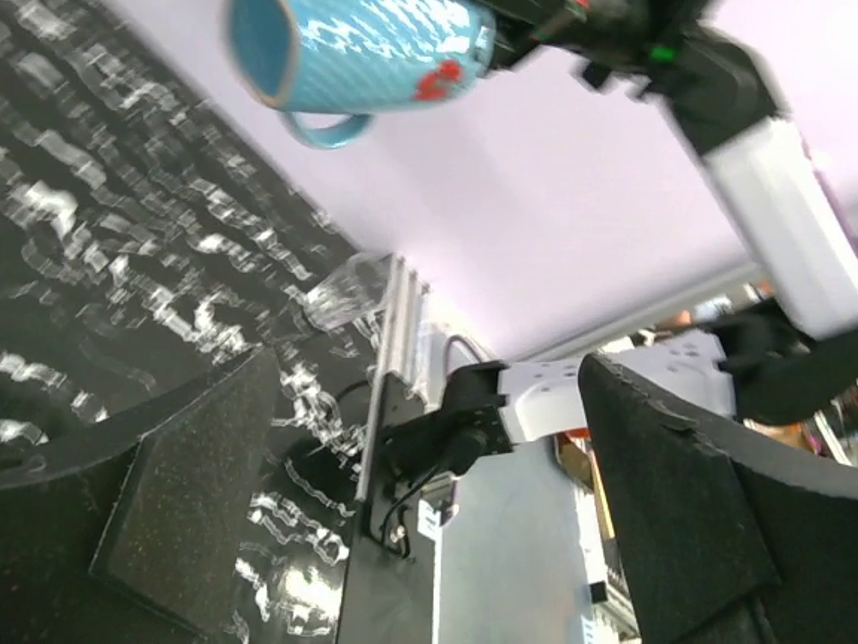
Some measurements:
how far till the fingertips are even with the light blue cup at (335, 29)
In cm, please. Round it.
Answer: 14 cm
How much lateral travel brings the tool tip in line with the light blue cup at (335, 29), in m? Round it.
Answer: 0.04 m to the left
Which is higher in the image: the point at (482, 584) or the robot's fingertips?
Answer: the robot's fingertips
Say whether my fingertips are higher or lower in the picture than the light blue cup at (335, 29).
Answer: lower
